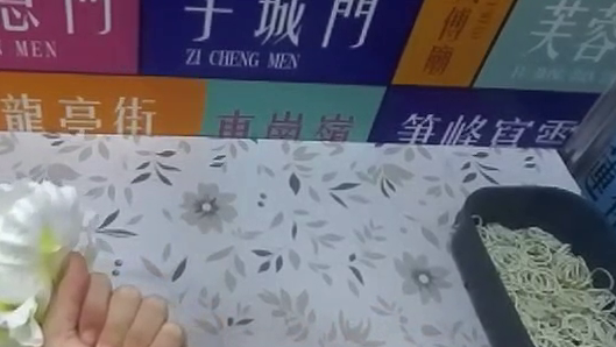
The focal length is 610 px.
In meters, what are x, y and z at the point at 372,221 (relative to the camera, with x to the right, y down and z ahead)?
(0.072, 0.057, 0.751)

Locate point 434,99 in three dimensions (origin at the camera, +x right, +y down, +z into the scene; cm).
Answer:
(15.3, -9.0, 83.2)

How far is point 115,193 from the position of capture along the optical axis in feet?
2.252

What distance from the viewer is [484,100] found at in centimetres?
84.6

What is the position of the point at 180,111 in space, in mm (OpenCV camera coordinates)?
(-158, -77, 753)

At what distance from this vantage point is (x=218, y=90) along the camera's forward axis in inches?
29.47

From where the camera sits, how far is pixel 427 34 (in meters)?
0.755

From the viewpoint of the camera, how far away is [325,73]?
2.522ft

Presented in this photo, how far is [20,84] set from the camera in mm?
683

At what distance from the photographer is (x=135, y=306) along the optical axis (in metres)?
0.372

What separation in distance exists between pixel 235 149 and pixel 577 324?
42.1 centimetres

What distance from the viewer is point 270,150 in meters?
0.793

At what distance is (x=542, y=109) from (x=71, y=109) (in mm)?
602

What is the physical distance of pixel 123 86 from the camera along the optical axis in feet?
2.352
